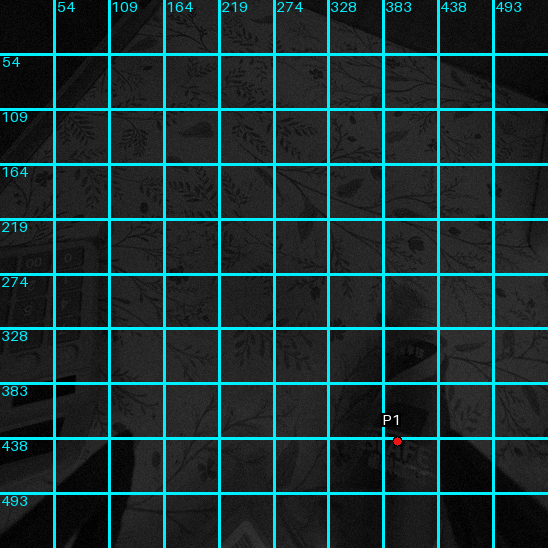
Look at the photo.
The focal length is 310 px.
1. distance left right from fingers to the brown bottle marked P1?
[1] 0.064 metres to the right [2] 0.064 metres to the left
[1] 0.064 metres to the right
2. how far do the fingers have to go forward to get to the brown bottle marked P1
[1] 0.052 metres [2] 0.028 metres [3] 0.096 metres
[1] 0.052 metres
